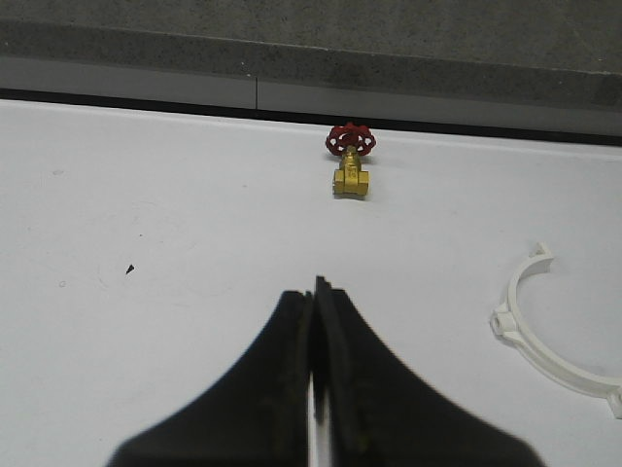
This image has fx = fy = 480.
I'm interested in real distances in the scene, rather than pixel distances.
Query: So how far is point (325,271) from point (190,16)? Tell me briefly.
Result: Roughly 12.7 inches in a straight line.
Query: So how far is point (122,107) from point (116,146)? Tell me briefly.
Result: Roughly 3.0 inches in a straight line.
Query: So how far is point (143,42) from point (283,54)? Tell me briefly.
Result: Roughly 5.7 inches in a straight line.
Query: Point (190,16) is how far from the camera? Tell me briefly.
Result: Looks like 20.6 inches.
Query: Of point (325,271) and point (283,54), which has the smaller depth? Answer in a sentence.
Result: The nearer one is point (325,271).
